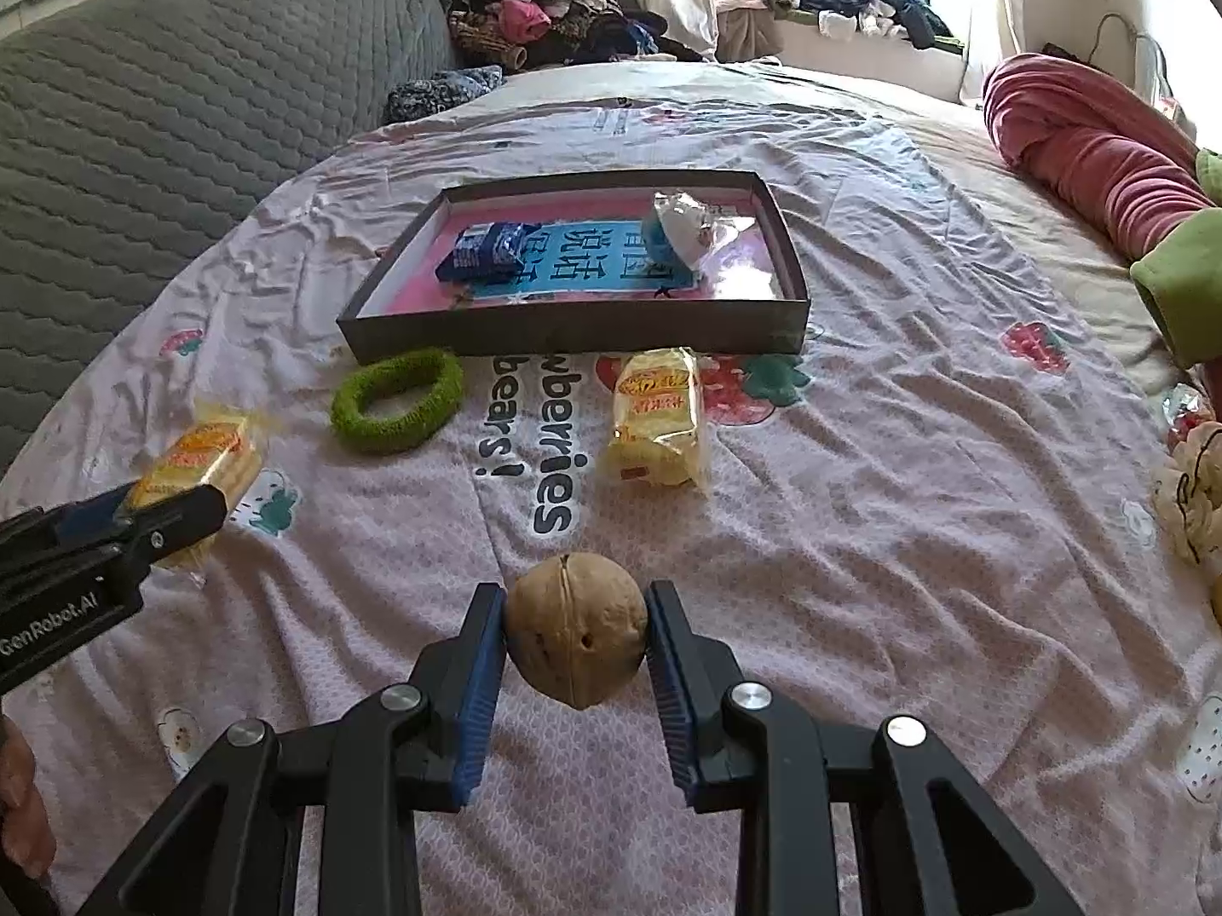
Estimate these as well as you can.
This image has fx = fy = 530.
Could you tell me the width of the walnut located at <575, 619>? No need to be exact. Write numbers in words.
three centimetres
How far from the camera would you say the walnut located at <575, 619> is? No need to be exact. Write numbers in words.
ten centimetres
